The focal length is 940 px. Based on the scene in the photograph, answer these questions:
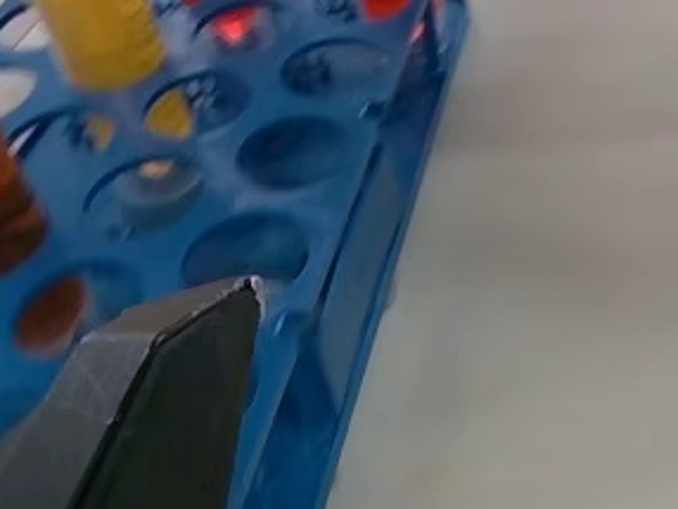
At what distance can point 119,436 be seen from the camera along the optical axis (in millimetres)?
70

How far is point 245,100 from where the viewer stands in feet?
0.867

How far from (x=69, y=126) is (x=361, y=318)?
0.310ft

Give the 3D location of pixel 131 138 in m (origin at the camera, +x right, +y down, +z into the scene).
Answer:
(-0.052, -0.030, 0.254)

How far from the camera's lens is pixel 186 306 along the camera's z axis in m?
0.092

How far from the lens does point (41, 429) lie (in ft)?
0.236

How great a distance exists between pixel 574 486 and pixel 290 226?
0.290 feet

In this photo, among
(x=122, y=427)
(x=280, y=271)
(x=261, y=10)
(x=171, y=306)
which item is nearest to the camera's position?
(x=122, y=427)

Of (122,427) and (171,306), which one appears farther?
(171,306)

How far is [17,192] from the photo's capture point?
0.722 ft

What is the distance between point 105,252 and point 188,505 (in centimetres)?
15.1

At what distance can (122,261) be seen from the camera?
22.2 centimetres

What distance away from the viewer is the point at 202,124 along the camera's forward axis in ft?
0.864

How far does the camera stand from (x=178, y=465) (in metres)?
0.079

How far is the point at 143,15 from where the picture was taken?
0.877ft

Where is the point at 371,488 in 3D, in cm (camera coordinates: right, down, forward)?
(0.8, 5.5, 22.0)

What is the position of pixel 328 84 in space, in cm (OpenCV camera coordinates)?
(-0.2, -4.7, 26.4)

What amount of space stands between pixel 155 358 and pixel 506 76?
0.866 feet

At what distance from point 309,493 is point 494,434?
46mm

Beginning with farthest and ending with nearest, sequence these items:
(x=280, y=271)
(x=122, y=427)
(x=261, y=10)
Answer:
(x=261, y=10)
(x=280, y=271)
(x=122, y=427)

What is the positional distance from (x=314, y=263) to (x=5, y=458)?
13.9 centimetres

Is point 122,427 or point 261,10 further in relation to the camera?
point 261,10
